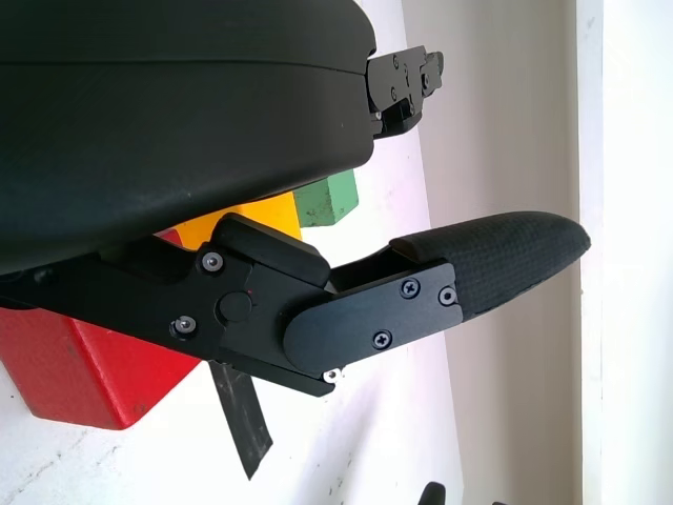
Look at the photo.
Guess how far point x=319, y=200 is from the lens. 25.1 cm
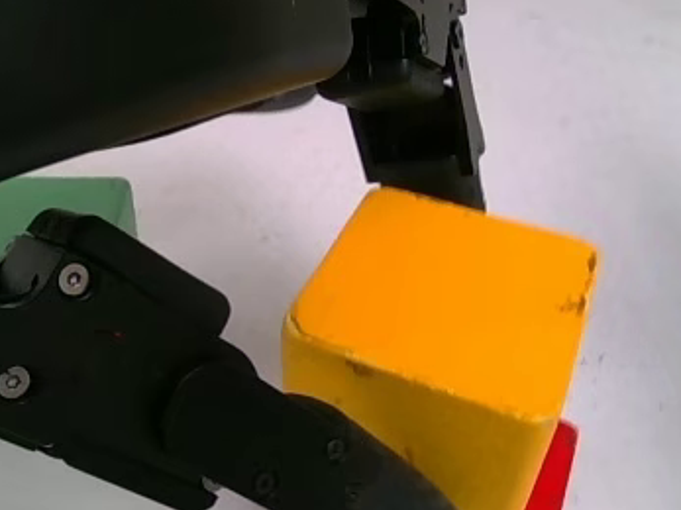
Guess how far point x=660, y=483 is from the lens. 23.3 cm
